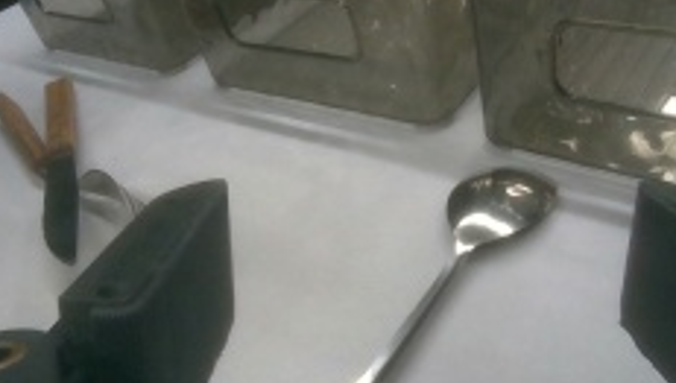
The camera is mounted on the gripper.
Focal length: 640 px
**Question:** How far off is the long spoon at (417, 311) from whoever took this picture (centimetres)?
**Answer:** Roughly 20.9 centimetres.

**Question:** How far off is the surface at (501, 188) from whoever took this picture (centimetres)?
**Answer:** Roughly 24.2 centimetres.

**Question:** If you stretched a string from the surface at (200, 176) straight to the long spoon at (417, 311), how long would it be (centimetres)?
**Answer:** Roughly 13.5 centimetres.

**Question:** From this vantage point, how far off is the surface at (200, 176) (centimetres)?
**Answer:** Roughly 29.9 centimetres.

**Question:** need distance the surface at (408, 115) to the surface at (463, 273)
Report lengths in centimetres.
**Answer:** Roughly 9.3 centimetres.

